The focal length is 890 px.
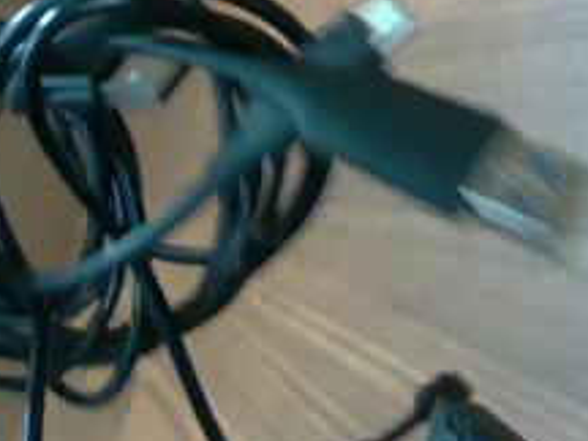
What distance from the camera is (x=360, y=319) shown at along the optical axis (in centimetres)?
37.4

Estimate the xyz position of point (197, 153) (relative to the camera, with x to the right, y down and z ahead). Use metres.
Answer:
(-0.068, -0.047, 0.610)

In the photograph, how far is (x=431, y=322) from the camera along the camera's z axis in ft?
1.08

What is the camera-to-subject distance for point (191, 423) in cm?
50.4

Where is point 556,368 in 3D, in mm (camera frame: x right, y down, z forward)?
(75, 42, 272)

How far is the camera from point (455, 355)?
314 millimetres

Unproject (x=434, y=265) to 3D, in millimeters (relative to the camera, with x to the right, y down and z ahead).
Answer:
(51, 16, 337)

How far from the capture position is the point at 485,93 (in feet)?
1.09

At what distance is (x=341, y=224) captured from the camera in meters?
0.41

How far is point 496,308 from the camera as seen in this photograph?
0.30 meters

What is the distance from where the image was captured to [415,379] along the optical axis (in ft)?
1.09

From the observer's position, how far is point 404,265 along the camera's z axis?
0.35m
